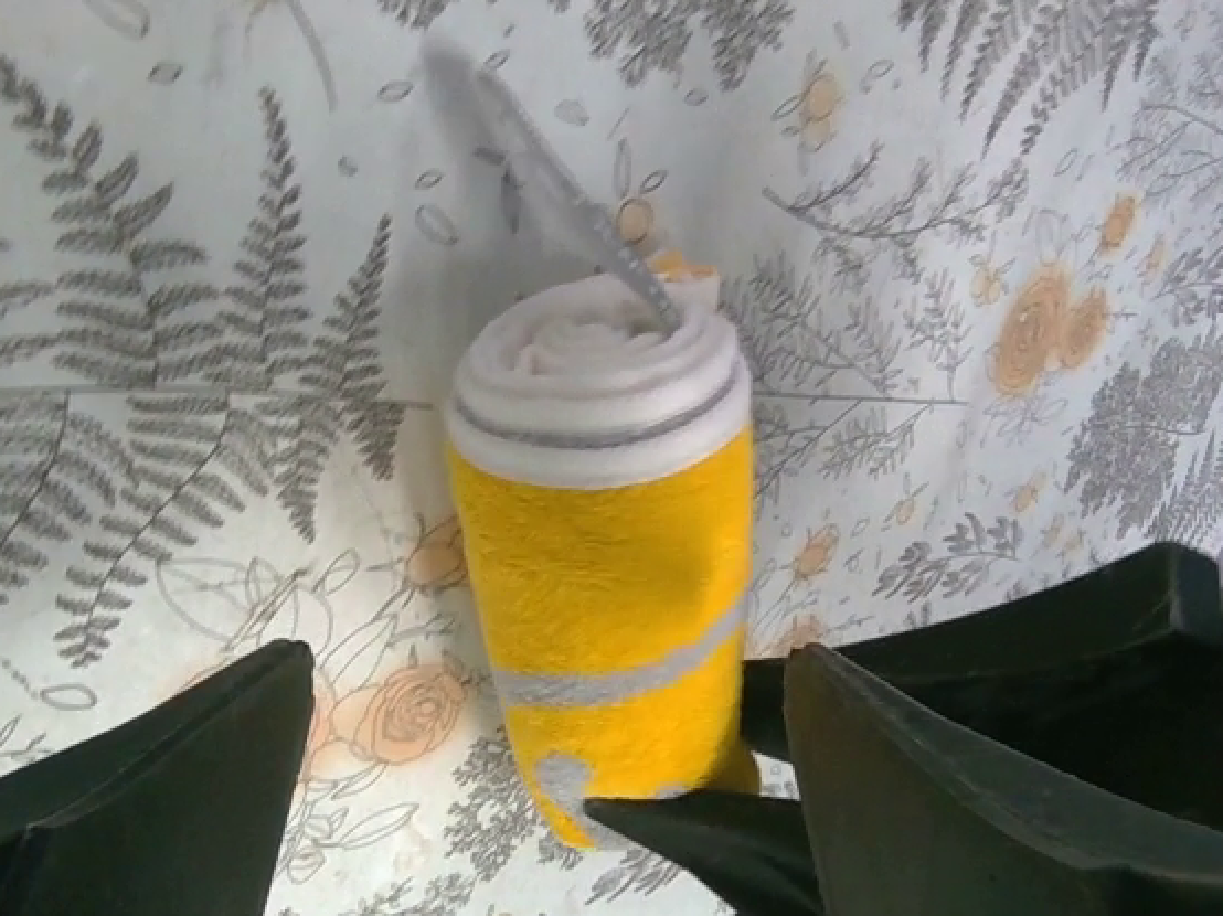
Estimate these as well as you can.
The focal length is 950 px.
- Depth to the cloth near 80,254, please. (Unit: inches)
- around 5.4 inches
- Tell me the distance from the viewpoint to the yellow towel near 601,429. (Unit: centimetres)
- around 15.0 centimetres
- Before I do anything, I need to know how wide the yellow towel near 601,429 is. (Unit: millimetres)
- around 51 millimetres
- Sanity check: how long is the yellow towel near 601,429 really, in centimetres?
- around 10.5 centimetres
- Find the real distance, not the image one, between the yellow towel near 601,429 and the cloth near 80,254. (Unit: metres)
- around 0.082 metres
